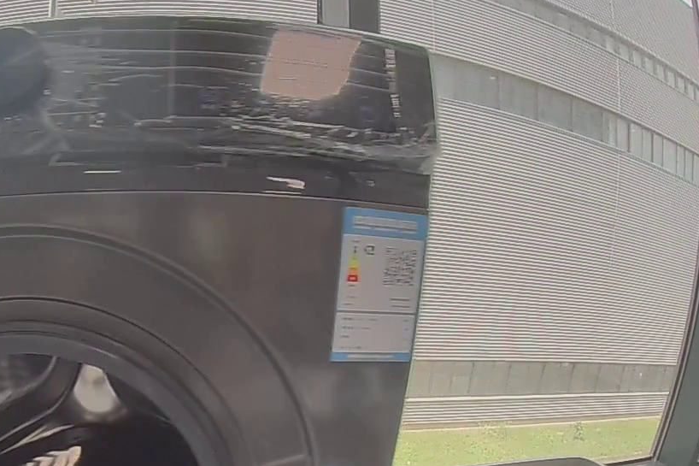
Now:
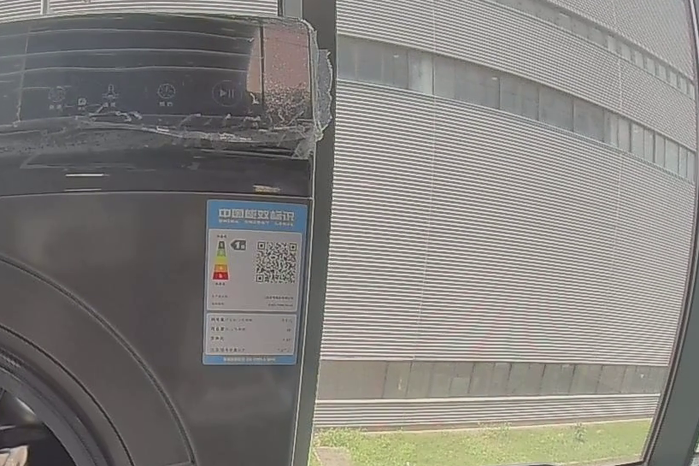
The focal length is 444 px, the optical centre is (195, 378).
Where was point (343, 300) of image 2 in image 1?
hidden
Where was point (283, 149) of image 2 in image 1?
[412, 163]
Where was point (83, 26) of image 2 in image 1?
[228, 29]
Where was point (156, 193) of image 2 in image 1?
[299, 198]
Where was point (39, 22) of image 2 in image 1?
[182, 20]
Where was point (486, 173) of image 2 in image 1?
[513, 179]
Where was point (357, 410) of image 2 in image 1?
hidden
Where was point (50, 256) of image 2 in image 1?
[193, 254]
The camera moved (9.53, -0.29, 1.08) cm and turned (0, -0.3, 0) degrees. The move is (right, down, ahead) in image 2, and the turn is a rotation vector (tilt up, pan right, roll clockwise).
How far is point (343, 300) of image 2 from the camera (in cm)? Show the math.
Match in image 1: hidden, so can't triangulate
Depth ≈ 93.8 cm
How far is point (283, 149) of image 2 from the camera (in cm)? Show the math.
Match in image 1: (412, 163)
Lens distortion: too large to triangulate
Depth ≈ 25.9 cm
